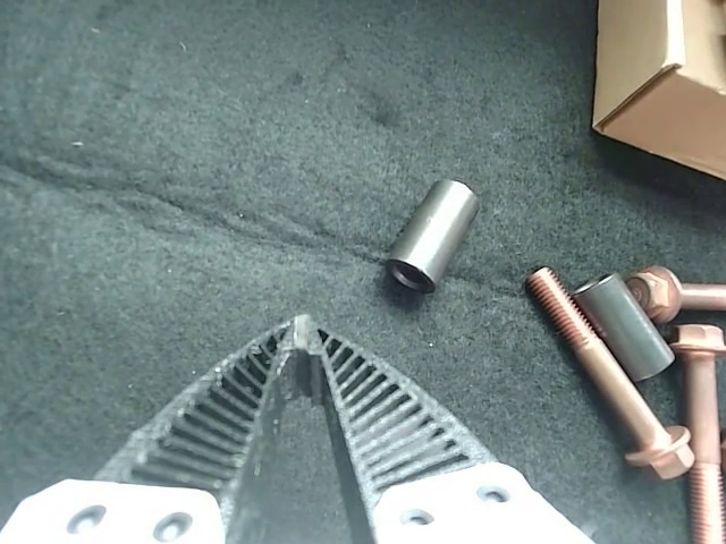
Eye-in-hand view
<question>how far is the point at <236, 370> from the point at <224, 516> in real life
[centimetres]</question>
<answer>Best guess: 3.5 centimetres.</answer>
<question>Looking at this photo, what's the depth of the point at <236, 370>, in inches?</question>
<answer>Roughly 4.2 inches from the viewpoint.</answer>
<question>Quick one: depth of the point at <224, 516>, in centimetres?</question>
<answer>Estimated at 7.4 centimetres.</answer>
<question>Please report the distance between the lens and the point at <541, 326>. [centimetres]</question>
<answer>Close to 17.3 centimetres.</answer>
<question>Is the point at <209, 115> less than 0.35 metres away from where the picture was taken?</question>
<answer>yes</answer>
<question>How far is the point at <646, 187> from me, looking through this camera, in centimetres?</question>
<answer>I'd estimate 20.6 centimetres.</answer>
